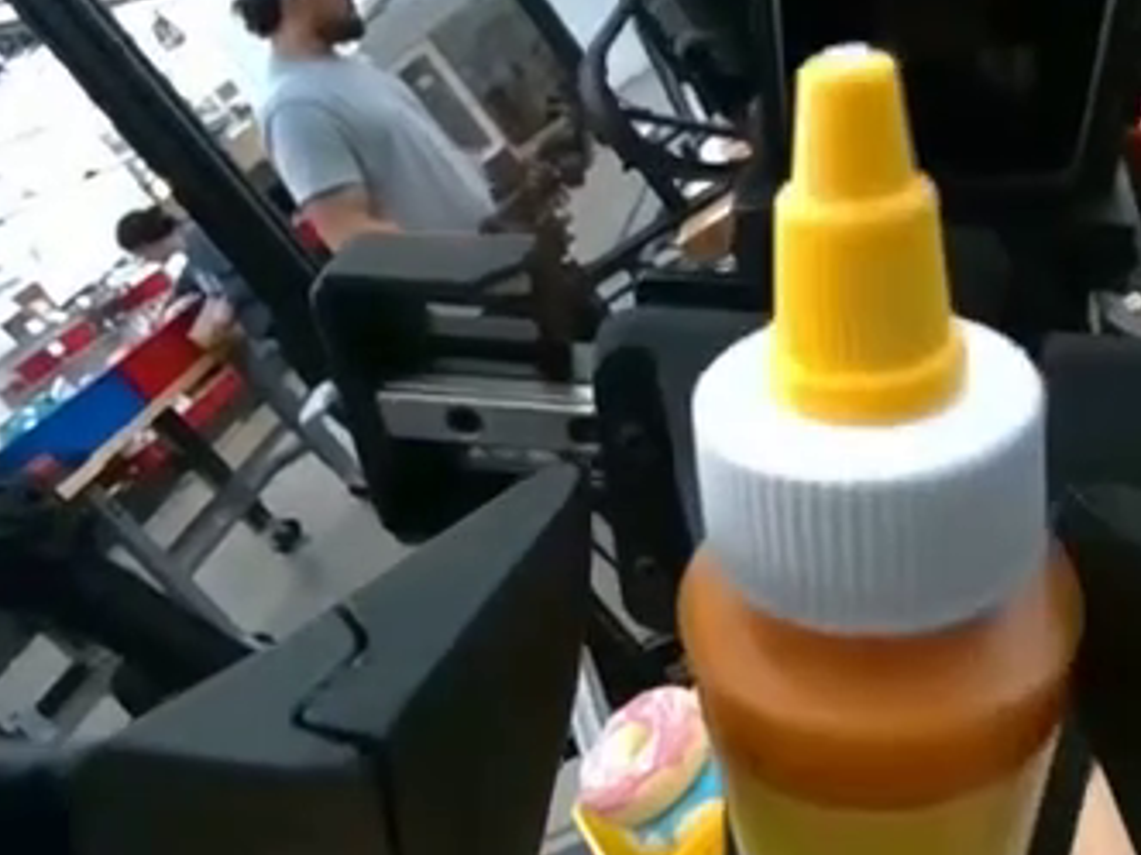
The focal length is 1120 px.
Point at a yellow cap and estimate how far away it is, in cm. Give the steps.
Position in the image: (871, 348)
Edges: (867, 49), (867, 424)
Apparent span = 424 - 49 = 375 px
Real span ~ 2.7 cm
Distance = focal length * real span / apparent span = 1120 * 2.7 / 375 = 8.1 cm
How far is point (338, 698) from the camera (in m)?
0.063
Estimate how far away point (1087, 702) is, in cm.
9.5
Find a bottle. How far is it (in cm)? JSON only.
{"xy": [878, 606], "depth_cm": 8.3}
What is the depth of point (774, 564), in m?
0.085
